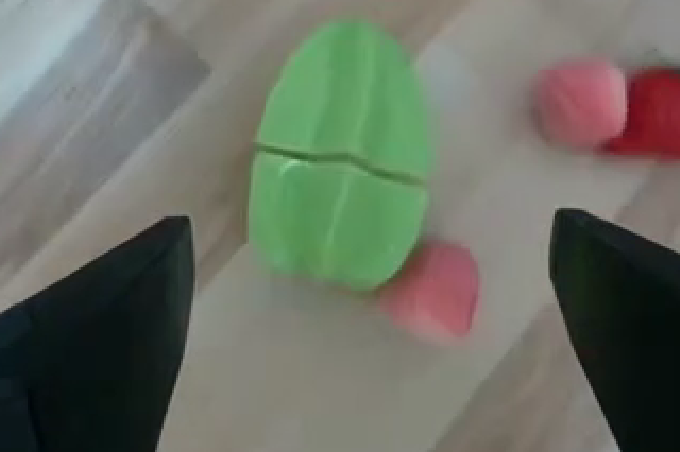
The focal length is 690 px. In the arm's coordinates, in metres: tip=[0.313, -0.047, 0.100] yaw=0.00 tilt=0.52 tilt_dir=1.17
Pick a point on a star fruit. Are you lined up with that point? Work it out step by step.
Star fruit: pixel (343, 155)
Going straight down, the gripper lands at: (282, 231)
Offset right in the picture ~ 0.014 m
Offset up in the picture ~ 0.020 m
Picture right, in the arm's axes = (cos(yaw), sin(yaw)) = (cos(0.00), sin(0.00)) = (1.000, 0.000)
Picture up, in the arm's axes = (-sin(yaw), cos(yaw)) = (0.000, 1.000)
Move = offset right * picture right + offset up * picture up = 0.014 * (1.000, 0.000) + 0.020 * (0.000, 1.000) = (0.014, 0.020) m
Target = tip + move = (0.313, -0.047) + (0.014, 0.020) = (0.327, -0.027) m
Length of the move = sqrt(0.014**2 + 0.020**2) = 0.024 m
Lined up (within 0.02 m)? 0.024 >= 0.02, so no
